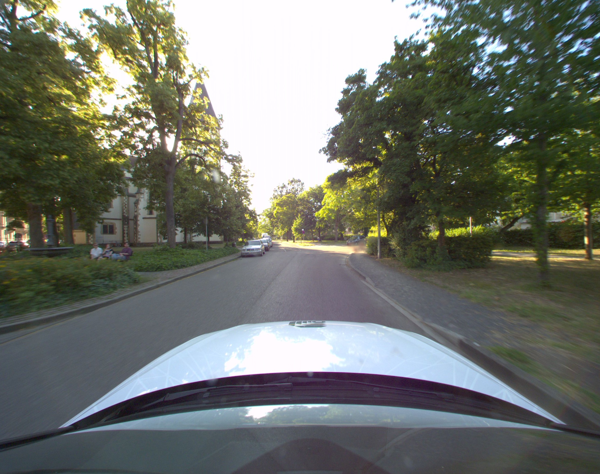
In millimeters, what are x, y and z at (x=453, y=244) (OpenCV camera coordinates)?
(6350, 372, 9562)

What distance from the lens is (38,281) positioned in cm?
506

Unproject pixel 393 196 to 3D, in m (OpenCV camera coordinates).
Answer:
(3.61, -1.58, 9.09)

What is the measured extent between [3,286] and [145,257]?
8.93 meters

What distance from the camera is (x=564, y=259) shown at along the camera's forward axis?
36.6ft

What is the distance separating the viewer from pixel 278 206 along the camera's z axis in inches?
2390

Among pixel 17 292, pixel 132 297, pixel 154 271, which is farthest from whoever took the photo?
pixel 154 271

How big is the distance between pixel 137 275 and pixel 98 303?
2.14m

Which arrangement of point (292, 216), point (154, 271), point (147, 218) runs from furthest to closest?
point (292, 216), point (147, 218), point (154, 271)

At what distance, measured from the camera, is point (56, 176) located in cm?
1015

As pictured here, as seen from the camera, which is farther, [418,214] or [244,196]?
[244,196]

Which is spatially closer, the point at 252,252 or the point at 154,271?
the point at 154,271

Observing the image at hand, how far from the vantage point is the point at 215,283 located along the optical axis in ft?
25.7

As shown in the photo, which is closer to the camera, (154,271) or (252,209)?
(154,271)

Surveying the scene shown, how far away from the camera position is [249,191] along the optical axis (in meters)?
41.2

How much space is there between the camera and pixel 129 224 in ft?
134

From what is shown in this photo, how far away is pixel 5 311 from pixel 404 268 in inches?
432

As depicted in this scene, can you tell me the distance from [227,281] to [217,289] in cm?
144

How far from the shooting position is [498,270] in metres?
8.03

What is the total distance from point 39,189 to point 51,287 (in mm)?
8399

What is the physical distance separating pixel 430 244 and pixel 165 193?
50.7 ft

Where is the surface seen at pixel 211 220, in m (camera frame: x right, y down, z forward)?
(-9.73, -1.57, 23.60)

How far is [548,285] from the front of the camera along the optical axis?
5389mm
